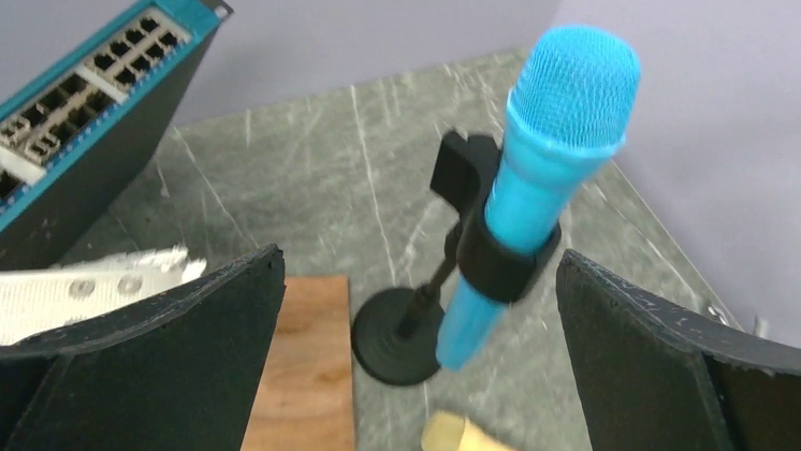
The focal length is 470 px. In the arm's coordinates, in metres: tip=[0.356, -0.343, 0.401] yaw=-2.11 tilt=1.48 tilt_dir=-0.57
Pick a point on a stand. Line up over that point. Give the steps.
Stand: pixel (397, 322)
Spot straight below the gripper: (336, 424)
Error right in the image ≈ 0.053 m
Error up in the image ≈ 0.103 m
Image right, in the arm's axes = (cos(yaw), sin(yaw)) = (cos(-2.11), sin(-2.11)) = (-0.513, -0.858)
Image up, in the arm's axes = (-sin(yaw), cos(yaw)) = (0.858, -0.513)
Move = error right × image right + error up × image up = 0.053 × (-0.513, -0.858) + 0.103 × (0.858, -0.513) = (0.061, -0.098) m
Target = tip + move = (0.356, -0.343) + (0.061, -0.098) = (0.417, -0.441) m
Length of the move = √(0.061² + (-0.098)²) = 0.115 m
Already lined up (within 0.02 m)? 0.115 ≥ 0.02, so no
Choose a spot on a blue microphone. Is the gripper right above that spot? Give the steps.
Blue microphone: pixel (571, 97)
Spot straight below the gripper: (336, 424)
Error right in the image ≈ 0.047 m
Error up in the image ≈ 0.055 m
Image right, in the arm's axes = (cos(yaw), sin(yaw)) = (cos(-2.11), sin(-2.11)) = (-0.513, -0.858)
Image up, in the arm's axes = (-sin(yaw), cos(yaw)) = (0.858, -0.513)
Move = error right × image right + error up × image up = 0.047 × (-0.513, -0.858) + 0.055 × (0.858, -0.513) = (0.023, -0.069) m
Target = tip + move = (0.356, -0.343) + (0.023, -0.069) = (0.379, -0.412) m
Length of the move = √(0.023² + (-0.069)²) = 0.073 m
Lined up (within 0.02 m)? 0.073 ≥ 0.02, so no
